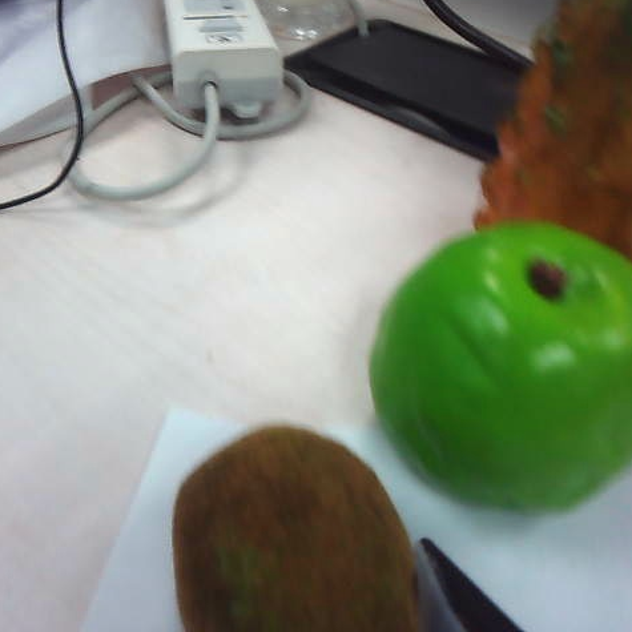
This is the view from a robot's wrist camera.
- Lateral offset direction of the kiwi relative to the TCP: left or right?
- right
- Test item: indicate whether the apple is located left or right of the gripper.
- right
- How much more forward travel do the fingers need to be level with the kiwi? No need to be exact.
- about 0.02 meters
